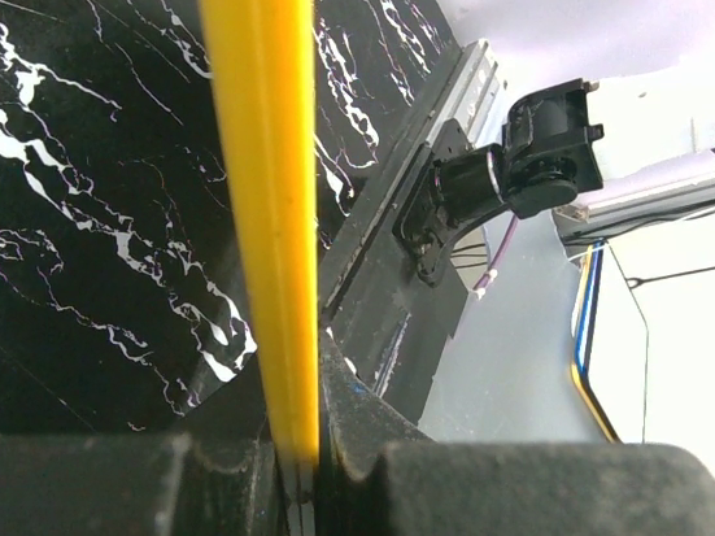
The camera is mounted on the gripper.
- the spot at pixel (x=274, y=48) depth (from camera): 40 mm
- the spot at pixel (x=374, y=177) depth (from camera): 468 mm
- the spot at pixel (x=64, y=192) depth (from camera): 250 mm
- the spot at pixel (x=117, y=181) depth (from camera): 273 mm
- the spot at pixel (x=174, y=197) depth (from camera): 300 mm
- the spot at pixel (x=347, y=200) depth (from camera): 431 mm
